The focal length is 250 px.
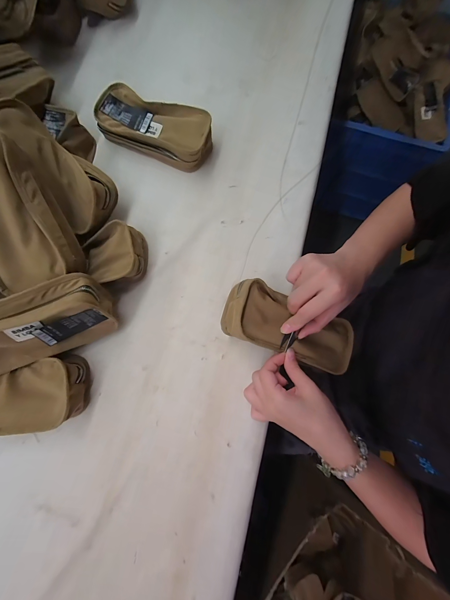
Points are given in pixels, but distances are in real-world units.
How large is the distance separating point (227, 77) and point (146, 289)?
1.442 feet

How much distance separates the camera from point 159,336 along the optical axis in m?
0.370

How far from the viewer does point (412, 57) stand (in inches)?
31.70

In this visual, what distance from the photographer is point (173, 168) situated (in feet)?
1.412

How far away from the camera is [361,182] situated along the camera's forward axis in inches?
38.97

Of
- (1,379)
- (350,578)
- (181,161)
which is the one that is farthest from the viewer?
(350,578)

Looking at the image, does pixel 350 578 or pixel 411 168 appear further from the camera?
pixel 411 168

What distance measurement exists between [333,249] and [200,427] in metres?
1.180

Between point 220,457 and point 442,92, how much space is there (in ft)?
4.039

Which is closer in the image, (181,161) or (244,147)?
(181,161)

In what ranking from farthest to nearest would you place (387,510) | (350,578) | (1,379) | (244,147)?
(350,578) > (244,147) > (1,379) > (387,510)

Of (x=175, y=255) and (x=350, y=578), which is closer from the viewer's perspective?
(x=175, y=255)

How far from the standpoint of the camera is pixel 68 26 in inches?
18.94

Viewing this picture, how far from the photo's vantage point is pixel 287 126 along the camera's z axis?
452 millimetres

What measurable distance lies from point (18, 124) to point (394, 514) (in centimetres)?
66.0

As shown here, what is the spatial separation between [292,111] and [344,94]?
0.601 metres

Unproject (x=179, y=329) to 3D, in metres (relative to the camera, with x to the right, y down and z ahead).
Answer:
(-0.068, 0.044, 0.374)

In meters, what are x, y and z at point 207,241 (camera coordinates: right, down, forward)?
(-0.028, -0.094, 0.405)

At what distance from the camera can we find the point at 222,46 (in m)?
0.488

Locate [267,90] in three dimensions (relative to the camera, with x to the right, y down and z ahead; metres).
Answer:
(0.079, -0.390, 0.466)

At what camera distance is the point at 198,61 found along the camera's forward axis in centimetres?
49.5

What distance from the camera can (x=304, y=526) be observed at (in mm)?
638

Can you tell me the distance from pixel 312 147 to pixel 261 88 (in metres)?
0.151
